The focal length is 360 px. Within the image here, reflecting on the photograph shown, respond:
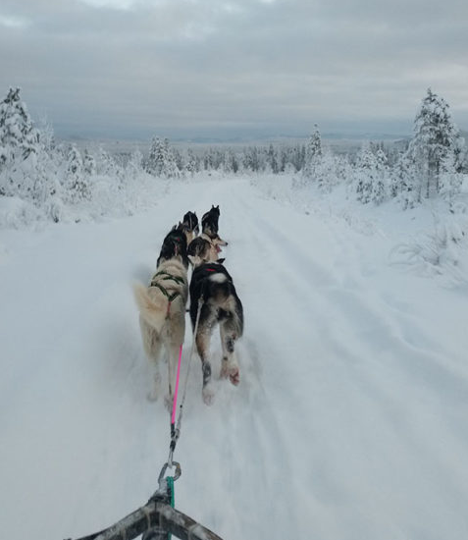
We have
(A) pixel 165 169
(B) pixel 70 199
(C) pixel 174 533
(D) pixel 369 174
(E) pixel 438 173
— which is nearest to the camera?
(C) pixel 174 533

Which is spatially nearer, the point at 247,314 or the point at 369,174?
the point at 247,314

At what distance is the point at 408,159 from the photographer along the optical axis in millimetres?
26153

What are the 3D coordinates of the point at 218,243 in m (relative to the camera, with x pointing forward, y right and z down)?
(6.70, -0.30, -0.51)

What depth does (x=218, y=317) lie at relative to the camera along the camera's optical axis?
3372 millimetres

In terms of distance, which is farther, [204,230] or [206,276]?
[204,230]

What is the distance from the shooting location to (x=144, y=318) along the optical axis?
3.04m

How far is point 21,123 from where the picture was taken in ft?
53.2

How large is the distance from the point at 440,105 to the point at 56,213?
25496 mm

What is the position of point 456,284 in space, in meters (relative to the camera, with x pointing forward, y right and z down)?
(4.94, 2.98, 0.19)

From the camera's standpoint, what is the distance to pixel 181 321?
3.40 metres

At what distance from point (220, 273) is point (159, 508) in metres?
2.38

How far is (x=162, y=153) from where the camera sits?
57.7m

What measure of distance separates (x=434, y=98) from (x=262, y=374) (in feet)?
92.7

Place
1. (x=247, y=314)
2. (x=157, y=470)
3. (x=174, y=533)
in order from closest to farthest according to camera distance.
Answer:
(x=174, y=533), (x=157, y=470), (x=247, y=314)

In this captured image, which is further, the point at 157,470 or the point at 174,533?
the point at 157,470

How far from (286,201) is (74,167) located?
13.1 m

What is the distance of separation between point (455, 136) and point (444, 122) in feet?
4.33

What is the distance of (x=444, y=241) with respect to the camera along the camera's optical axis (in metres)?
5.86

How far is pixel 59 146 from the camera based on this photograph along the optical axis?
22844mm

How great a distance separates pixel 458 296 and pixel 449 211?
62.6 feet

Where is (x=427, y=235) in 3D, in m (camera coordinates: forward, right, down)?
(6.19, 3.27, -0.60)

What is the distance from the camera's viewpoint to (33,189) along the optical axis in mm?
15836
